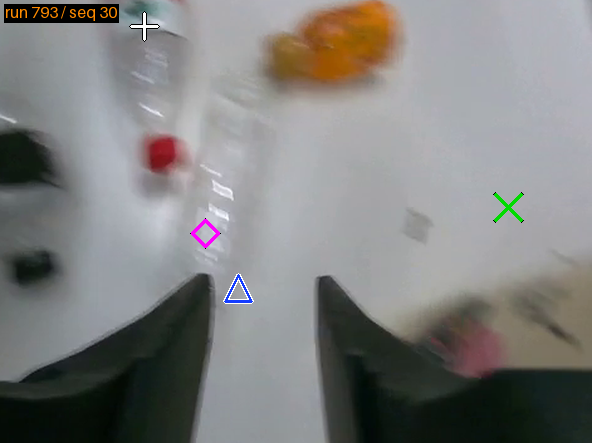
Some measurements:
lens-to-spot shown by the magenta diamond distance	404 mm
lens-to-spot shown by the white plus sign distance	376 mm
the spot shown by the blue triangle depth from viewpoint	398 mm
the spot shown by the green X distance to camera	501 mm
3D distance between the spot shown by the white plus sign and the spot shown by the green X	378 mm
